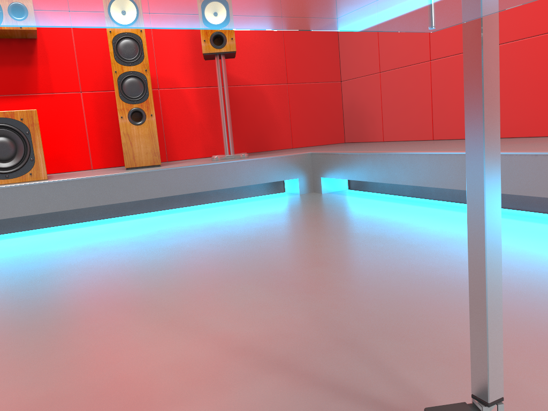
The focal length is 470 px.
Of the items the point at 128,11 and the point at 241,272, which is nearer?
the point at 128,11

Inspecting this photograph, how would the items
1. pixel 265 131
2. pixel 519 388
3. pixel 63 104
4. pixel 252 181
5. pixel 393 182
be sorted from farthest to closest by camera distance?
pixel 265 131 → pixel 63 104 → pixel 252 181 → pixel 393 182 → pixel 519 388

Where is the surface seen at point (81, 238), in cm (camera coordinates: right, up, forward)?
(-86, -15, 212)

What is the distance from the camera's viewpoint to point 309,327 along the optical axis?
95 cm

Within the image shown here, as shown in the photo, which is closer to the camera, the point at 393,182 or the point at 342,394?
the point at 342,394

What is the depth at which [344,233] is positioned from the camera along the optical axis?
177 centimetres

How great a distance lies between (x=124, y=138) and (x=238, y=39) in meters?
1.28

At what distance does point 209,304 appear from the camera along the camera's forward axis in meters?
1.14

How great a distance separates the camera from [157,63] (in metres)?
3.24

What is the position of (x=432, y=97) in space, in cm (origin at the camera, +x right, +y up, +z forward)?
(101, 69, 303)

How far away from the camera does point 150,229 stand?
2192 mm

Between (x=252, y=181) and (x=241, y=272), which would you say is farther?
(x=252, y=181)

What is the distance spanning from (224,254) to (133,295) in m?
0.41

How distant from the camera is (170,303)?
3.84 ft

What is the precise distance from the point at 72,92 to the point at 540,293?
2.88 m

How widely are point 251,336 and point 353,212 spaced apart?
131cm

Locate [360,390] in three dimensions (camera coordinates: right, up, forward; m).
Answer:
(0.13, -0.28, 0.71)

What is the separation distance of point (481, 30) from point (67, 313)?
108 cm

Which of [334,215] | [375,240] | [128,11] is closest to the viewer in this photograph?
[128,11]

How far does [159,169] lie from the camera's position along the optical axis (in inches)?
99.4

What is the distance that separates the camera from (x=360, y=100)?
3693 millimetres

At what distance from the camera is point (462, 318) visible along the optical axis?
0.93 m

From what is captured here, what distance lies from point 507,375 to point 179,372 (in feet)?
1.73
